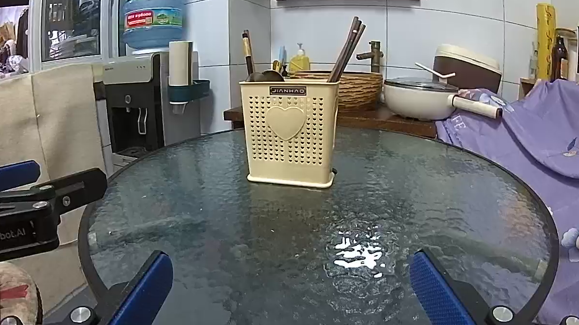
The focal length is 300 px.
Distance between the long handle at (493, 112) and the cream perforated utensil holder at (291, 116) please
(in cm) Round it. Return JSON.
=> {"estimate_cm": 70}
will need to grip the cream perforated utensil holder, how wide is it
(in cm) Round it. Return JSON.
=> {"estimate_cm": 13}
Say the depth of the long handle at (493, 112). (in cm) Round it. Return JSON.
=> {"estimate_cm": 74}
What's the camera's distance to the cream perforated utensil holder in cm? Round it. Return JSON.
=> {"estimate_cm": 42}
